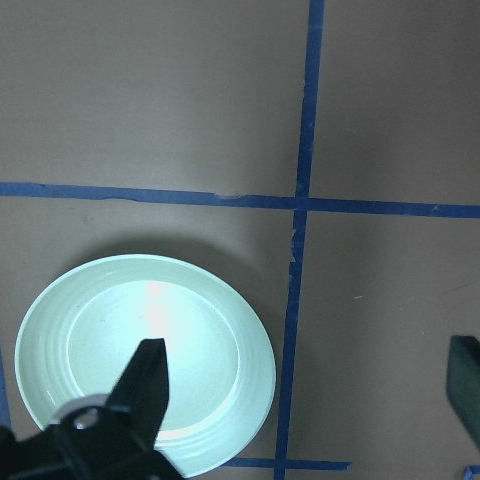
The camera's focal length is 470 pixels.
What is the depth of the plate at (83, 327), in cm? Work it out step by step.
Actual size ~ 19.3 cm
Edges: (25, 315), (271, 398)
Apparent size = sqrt((271 - 25)**2 + (398 - 315)**2) = 260 px
Distance from the camera = focal length * actual size / apparent size = 470 * 19.3 / 260 = 34.9 cm
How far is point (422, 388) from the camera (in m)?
0.39
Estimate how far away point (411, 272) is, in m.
0.36
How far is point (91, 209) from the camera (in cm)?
34.3
